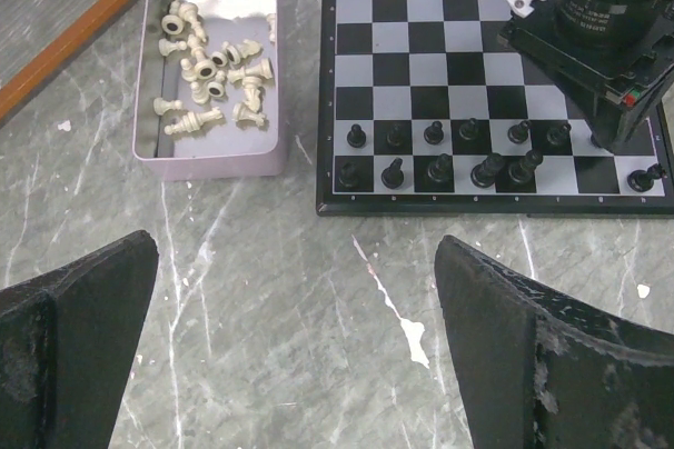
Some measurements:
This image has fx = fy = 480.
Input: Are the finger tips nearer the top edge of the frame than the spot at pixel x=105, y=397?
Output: Yes.
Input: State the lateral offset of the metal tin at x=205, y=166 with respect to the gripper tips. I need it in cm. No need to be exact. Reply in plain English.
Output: Best guess: 8 cm to the left.
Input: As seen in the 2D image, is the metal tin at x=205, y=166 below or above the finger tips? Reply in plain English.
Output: The metal tin at x=205, y=166 appears above the finger tips in the 2D image.
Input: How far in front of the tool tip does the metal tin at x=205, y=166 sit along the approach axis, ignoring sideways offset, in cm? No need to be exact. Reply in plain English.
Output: Roughly 17 cm ahead of the tips.
